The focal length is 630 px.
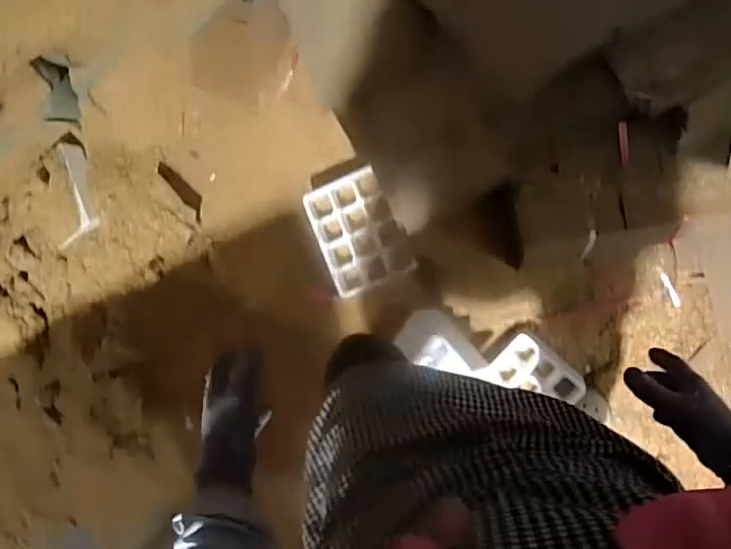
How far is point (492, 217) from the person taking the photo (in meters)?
1.185

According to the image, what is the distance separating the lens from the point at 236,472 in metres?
0.544

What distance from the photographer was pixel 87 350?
5.199 feet

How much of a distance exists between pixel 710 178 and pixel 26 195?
171.2 cm

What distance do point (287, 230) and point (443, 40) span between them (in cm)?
75.8

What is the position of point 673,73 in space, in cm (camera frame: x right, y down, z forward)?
(37.5, -24.3, 66.6)

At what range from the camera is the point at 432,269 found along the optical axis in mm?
1297

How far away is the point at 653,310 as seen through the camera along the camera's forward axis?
121.9cm

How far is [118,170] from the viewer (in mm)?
1593

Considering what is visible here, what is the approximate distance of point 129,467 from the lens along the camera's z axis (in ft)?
5.197

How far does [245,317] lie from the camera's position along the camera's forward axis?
1481mm

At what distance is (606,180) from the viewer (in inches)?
39.73

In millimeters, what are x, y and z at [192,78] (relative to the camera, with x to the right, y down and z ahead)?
(-434, -477, 1447)

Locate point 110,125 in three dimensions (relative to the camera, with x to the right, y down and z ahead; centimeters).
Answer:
(-71.5, -40.2, 159.9)
